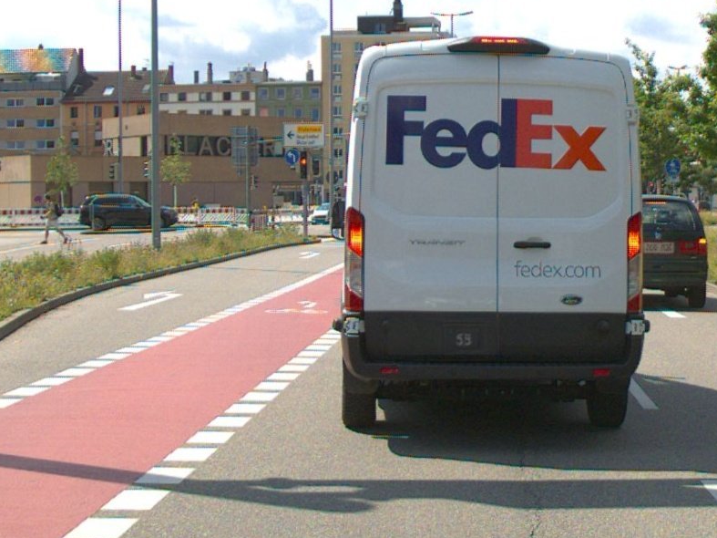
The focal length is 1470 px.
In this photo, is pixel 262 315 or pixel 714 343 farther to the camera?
pixel 262 315

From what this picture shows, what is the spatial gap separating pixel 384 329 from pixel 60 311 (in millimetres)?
13026

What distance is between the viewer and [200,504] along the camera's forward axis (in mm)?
7736

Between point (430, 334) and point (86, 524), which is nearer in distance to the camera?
point (86, 524)

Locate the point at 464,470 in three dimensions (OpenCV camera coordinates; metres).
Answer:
(0.62, 1.12, 8.68)

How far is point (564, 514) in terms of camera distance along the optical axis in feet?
24.2

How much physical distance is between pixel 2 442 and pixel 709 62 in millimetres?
23536

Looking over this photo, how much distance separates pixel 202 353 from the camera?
50.5 feet

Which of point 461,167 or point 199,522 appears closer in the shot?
point 199,522

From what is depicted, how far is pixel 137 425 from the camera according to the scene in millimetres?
10489

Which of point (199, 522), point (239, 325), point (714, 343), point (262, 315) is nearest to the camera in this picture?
point (199, 522)

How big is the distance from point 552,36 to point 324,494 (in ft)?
10.5

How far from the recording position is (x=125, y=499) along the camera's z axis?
25.9ft

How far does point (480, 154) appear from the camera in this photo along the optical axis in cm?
916

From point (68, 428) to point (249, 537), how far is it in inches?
145

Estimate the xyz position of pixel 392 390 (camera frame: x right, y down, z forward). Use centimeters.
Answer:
(23, 79, 1011)

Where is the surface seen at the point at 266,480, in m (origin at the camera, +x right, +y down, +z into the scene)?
(-0.51, 1.12, 8.40)

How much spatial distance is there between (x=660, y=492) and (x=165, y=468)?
287cm

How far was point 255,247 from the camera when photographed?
44685 mm

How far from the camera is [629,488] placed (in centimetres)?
799

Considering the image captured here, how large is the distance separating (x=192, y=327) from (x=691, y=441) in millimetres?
10086

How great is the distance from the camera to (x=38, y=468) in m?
8.79

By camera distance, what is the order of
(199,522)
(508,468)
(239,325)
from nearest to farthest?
(199,522), (508,468), (239,325)
